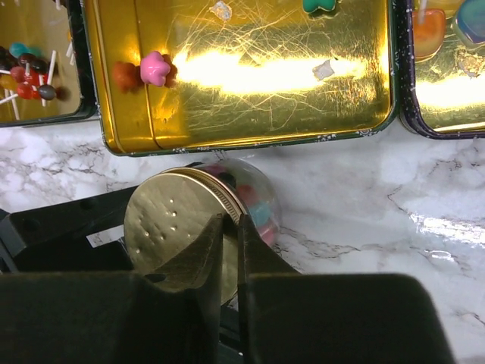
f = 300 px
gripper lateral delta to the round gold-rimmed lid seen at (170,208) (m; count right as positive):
-0.034
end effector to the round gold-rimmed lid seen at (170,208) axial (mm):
14
